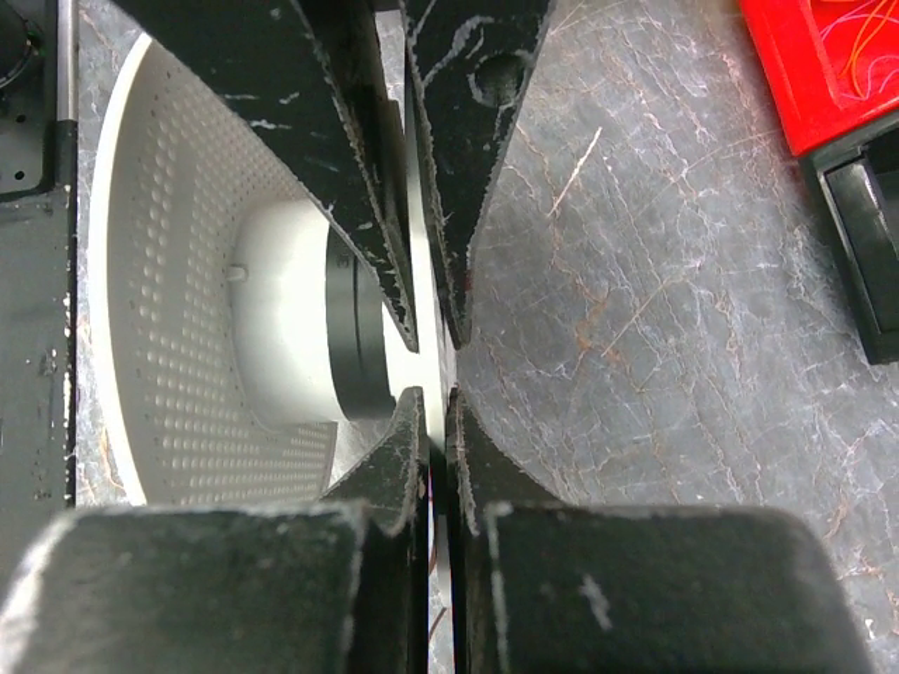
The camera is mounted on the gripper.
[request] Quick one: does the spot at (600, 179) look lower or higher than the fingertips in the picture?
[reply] Higher.
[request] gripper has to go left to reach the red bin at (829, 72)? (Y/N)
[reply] N.
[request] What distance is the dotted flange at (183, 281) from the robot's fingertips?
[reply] Approximately 7.4 cm.
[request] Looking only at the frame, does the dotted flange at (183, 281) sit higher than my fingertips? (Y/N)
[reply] Y.
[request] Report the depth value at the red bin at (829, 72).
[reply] Approximately 29.1 cm.
